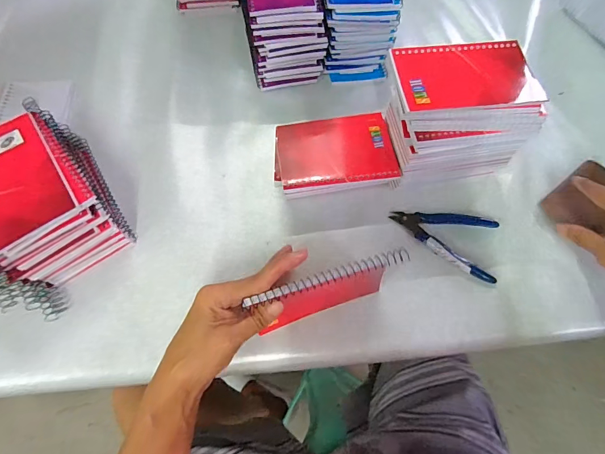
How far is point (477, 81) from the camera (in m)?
0.347
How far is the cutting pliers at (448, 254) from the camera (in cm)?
41.4
